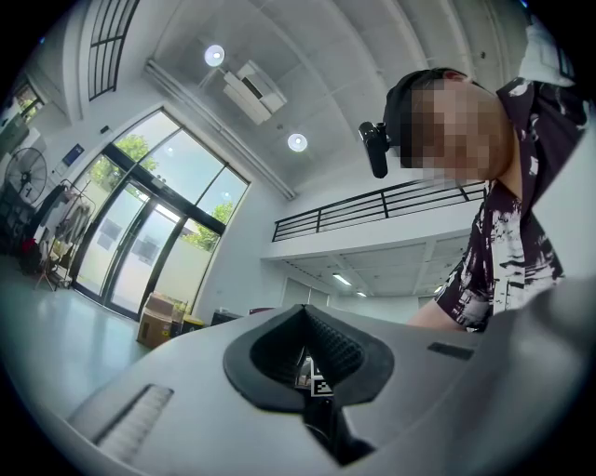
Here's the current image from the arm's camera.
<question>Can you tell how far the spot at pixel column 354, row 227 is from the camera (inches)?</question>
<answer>Approximately 103.1 in.</answer>
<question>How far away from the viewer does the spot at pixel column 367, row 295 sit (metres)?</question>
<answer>The depth is 5.937 m.</answer>
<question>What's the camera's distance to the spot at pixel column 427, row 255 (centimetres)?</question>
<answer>It's 225.0 cm away.</answer>
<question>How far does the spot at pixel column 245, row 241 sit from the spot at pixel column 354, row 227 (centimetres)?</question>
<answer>Around 268.4 cm.</answer>
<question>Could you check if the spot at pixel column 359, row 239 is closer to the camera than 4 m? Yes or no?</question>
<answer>Yes.</answer>
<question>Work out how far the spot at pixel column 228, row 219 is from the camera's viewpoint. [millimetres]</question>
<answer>It's roughly 3548 mm from the lens.</answer>
